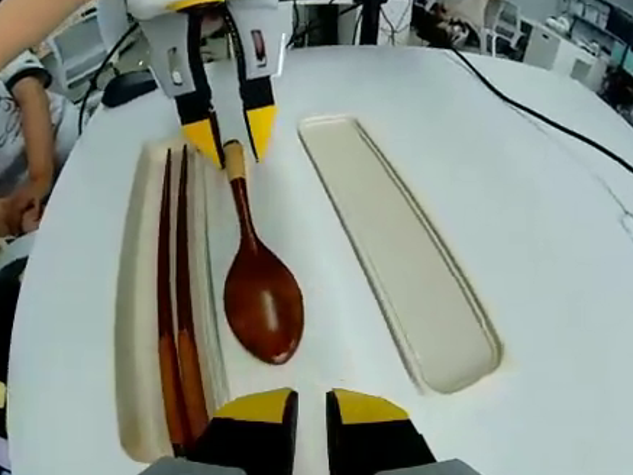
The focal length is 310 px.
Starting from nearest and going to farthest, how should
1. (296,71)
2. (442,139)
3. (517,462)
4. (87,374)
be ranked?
(517,462)
(87,374)
(442,139)
(296,71)

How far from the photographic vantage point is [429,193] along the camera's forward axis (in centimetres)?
21.2

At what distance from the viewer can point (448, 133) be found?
10.45 inches

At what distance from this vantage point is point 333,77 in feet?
1.115

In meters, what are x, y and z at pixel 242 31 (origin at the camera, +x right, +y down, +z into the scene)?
(-0.045, -0.129, 0.156)

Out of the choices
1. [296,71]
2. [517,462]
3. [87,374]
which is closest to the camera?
[517,462]

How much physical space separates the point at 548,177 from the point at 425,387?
0.808 ft

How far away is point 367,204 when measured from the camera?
0.661 ft

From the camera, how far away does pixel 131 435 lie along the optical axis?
0.096 meters

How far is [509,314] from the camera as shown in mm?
151

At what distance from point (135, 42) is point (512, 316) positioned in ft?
15.317

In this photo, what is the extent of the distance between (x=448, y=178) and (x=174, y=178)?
213 millimetres

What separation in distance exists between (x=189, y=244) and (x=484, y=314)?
180 millimetres

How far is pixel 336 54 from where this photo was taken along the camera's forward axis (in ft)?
1.320

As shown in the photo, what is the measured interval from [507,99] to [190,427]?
478mm

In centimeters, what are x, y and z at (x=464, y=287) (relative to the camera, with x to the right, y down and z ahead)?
(8.5, 2.8, 16.2)

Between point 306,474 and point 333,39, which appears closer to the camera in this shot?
point 306,474

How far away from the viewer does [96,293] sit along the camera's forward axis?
0.157 m

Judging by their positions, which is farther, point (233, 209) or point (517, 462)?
point (233, 209)

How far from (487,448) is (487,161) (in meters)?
0.230

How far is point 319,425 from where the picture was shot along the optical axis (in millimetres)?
119

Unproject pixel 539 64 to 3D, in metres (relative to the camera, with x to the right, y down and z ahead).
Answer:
(2.058, -1.640, 1.942)

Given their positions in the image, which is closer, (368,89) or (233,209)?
(233,209)
